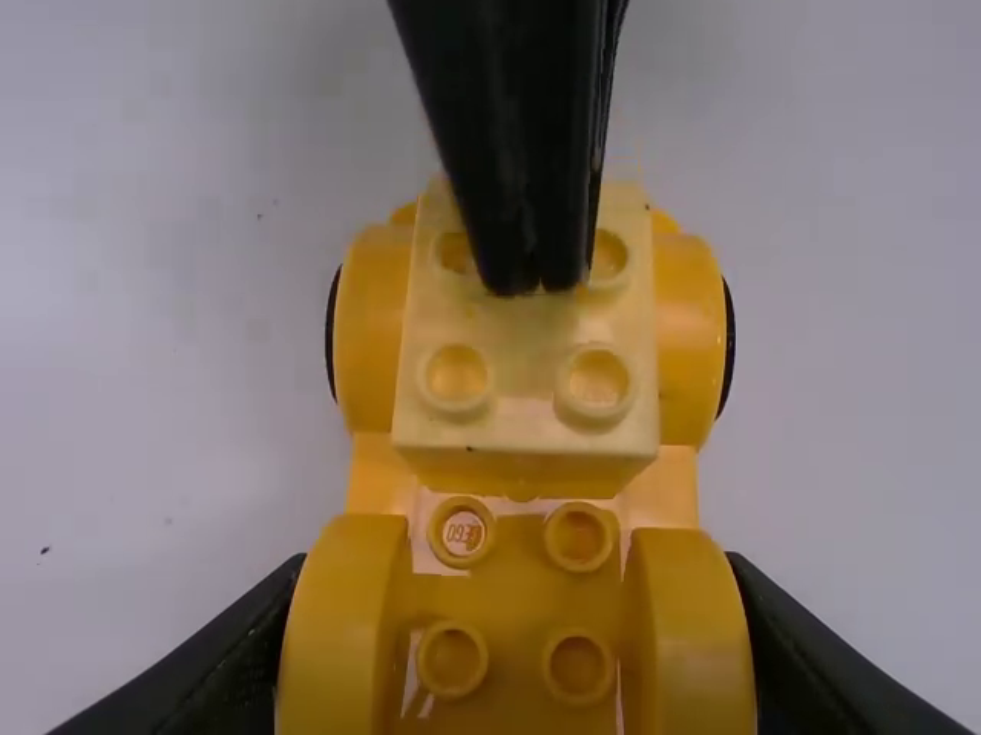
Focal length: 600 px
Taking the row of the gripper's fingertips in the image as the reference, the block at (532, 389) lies above it.
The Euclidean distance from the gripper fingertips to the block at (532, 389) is 0.041 m.
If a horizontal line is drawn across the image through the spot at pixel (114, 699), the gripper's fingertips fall above it.
